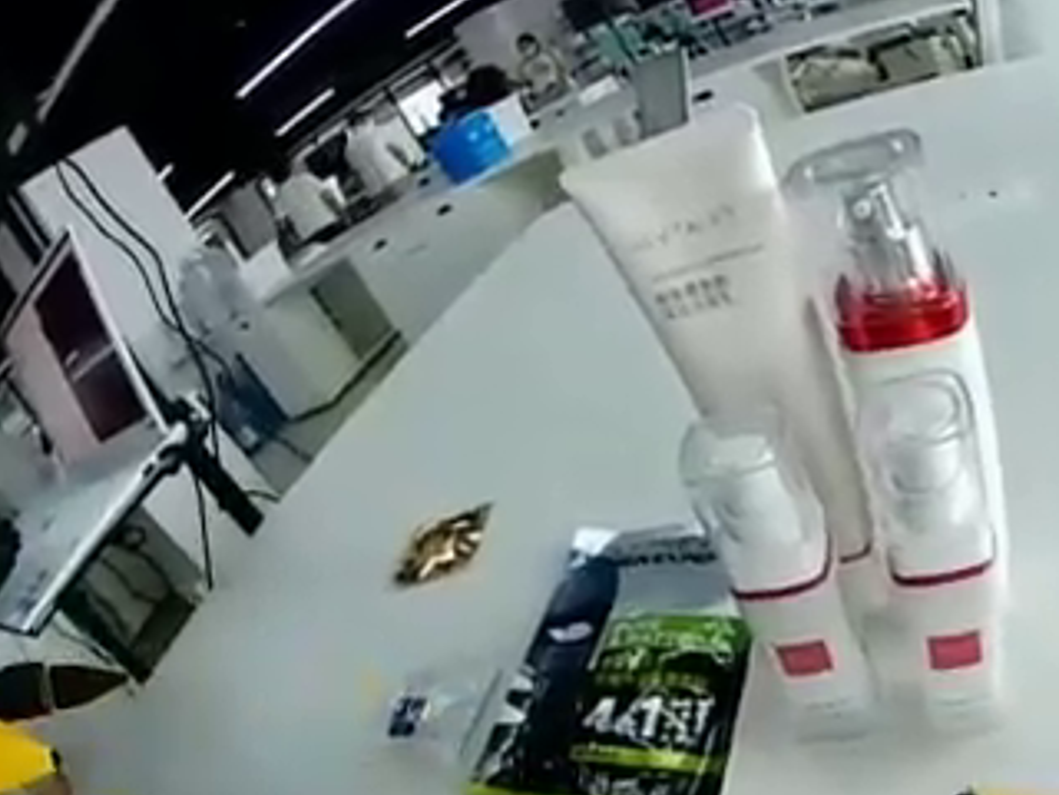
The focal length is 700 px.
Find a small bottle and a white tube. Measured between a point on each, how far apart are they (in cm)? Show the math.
Small bottle: at (746, 485), depth ≈ 16.0 cm
White tube: at (686, 213), depth ≈ 17.8 cm
Offset in the image plane ≈ 7.6 cm
Depth offset = 17.8 - 16.0 = 1.8 cm
Total distance = sqrt(offset in the image plane^2 + depth offset^2) = sqrt(7.6^2 + 1.8^2) = 7.8 cm
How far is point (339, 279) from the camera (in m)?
3.514
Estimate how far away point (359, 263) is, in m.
3.012
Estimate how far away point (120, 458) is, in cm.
64.7
